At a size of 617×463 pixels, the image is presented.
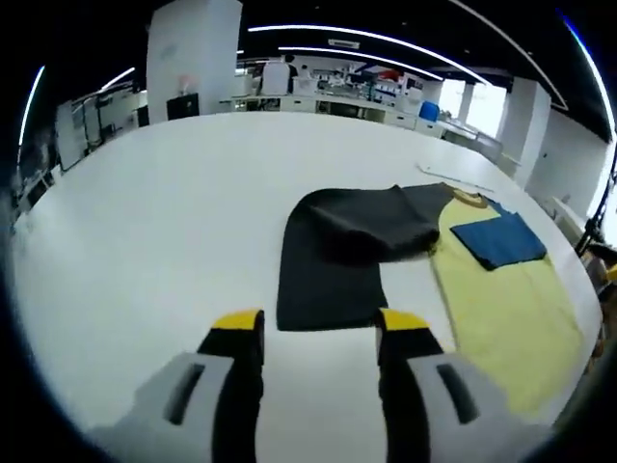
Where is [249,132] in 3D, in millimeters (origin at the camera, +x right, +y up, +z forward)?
(-207, 290, 549)

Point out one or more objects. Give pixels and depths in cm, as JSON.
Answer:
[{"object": "broad white table", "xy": [145, 222], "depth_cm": 20.8}]

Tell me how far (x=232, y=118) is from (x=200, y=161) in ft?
1.738

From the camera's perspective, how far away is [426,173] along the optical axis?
1.392 ft

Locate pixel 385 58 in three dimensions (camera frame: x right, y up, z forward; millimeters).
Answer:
(2108, 5254, 4411)

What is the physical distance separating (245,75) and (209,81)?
480 mm

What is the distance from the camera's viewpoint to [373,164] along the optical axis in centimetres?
41.0

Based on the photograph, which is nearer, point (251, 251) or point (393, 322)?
point (393, 322)

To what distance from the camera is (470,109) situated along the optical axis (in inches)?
152.96

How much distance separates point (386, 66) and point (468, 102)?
9.137 feet

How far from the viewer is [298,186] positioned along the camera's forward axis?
11.90 inches

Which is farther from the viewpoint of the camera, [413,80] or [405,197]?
[413,80]

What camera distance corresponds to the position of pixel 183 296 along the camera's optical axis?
143mm

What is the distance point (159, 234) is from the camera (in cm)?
19.5

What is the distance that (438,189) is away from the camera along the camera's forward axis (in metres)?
0.347

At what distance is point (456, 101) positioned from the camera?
4255mm

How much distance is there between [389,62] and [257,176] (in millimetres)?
6980
